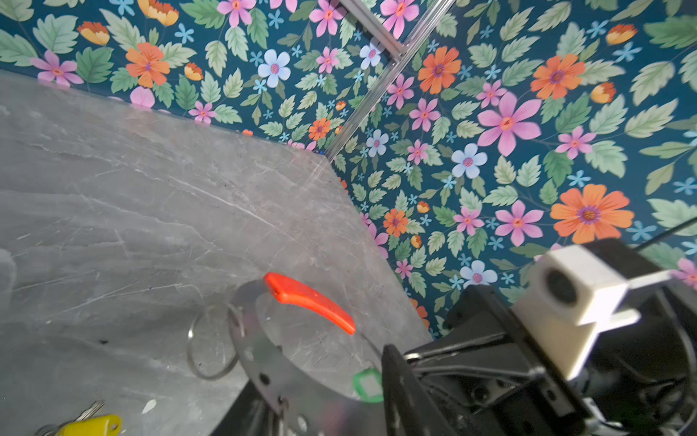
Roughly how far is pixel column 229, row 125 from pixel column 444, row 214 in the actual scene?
65.8 cm.
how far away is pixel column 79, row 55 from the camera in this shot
43.4 cm.
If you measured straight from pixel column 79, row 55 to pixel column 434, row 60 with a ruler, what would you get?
82.1 cm.
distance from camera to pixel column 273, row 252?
50.7 cm.
